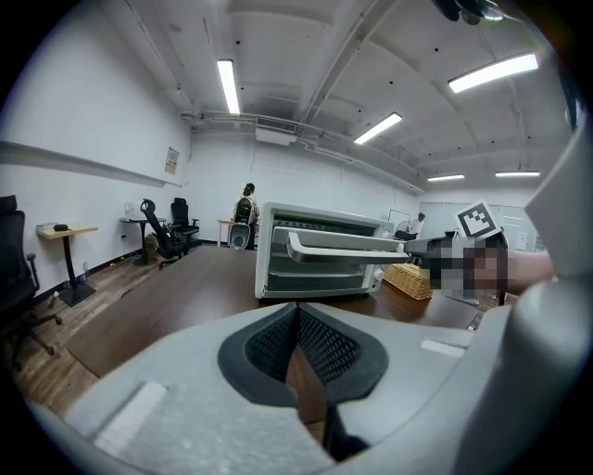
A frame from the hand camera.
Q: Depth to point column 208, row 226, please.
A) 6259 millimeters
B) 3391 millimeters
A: B)
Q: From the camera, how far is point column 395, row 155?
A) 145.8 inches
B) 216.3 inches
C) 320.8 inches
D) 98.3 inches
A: A)
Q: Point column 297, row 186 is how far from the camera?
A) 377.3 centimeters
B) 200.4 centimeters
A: A)
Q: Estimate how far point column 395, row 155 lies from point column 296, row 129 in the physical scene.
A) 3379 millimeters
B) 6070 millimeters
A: A)
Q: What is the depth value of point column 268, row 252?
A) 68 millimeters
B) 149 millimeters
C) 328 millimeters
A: C)
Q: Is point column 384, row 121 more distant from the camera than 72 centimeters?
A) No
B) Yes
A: B)
